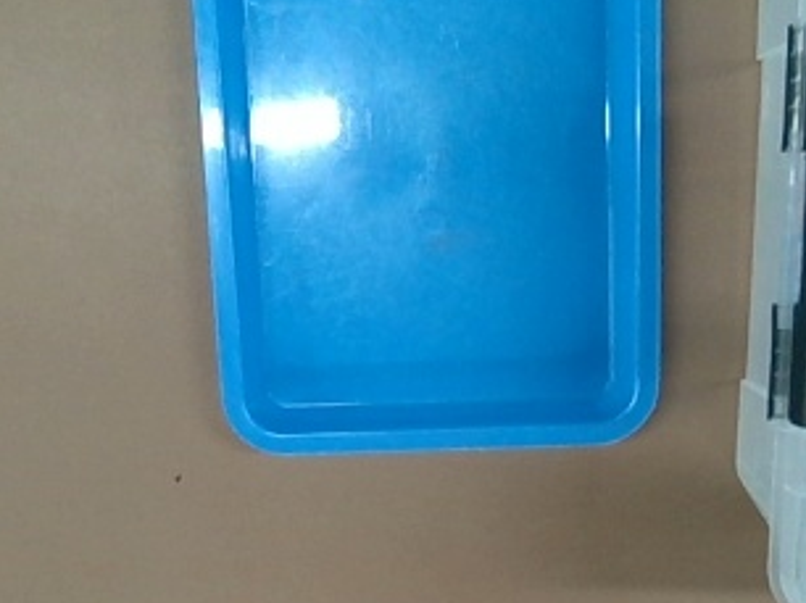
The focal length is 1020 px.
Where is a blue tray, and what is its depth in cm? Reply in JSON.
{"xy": [425, 40], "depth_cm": 60.4}
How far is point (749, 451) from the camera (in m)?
0.61
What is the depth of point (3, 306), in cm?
64.8
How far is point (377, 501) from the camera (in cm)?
66.1
